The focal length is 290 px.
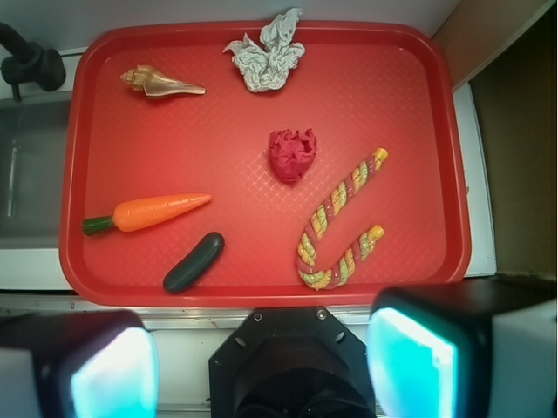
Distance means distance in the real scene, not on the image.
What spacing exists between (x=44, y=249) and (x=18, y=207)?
58 mm

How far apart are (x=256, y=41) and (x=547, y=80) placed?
27.4 cm

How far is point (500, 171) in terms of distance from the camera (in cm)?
28.5

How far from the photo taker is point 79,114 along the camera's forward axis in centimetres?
28.5

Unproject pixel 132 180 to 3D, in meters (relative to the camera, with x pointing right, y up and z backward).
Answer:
(-0.135, 0.033, -0.289)

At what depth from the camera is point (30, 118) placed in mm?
305

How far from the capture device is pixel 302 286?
0.277 metres

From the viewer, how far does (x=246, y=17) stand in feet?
0.958

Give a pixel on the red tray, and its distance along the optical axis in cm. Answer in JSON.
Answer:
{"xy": [261, 292], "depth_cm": 27.0}

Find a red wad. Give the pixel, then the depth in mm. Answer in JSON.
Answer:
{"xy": [292, 154], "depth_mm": 264}

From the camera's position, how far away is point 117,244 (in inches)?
11.09

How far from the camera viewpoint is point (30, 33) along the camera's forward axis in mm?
284

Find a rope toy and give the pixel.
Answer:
(319, 224)

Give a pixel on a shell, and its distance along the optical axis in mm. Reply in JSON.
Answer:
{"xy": [162, 84], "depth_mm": 287}

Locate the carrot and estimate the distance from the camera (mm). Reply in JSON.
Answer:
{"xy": [147, 213], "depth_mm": 268}

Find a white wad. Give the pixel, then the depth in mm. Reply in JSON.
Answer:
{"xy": [267, 52], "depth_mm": 299}

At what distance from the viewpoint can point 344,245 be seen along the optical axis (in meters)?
0.283

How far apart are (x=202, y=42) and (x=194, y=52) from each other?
1.4 cm

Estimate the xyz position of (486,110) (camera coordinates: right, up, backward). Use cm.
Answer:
(24.2, 11.3, -29.6)

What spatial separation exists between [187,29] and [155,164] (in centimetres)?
14.7
